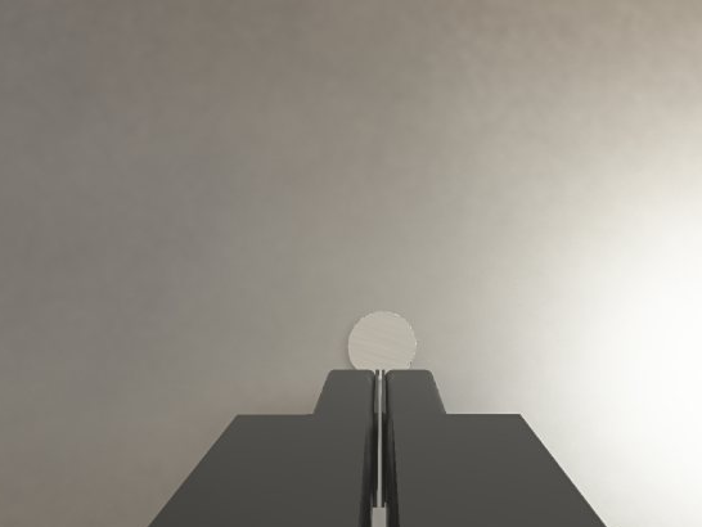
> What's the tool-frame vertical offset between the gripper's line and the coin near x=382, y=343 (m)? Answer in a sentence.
Move 0.009 m up.
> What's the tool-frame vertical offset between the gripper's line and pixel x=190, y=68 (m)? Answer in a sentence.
Move 0.133 m up.
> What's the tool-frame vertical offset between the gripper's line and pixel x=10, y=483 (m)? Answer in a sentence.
Move 0.043 m down.
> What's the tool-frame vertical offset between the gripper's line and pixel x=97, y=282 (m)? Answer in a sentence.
Move 0.028 m up.
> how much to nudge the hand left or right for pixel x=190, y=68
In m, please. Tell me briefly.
Roughly 0.097 m left.
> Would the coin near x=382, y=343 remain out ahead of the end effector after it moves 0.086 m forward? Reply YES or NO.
NO
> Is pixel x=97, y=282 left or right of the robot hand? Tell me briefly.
From what I can see, left.
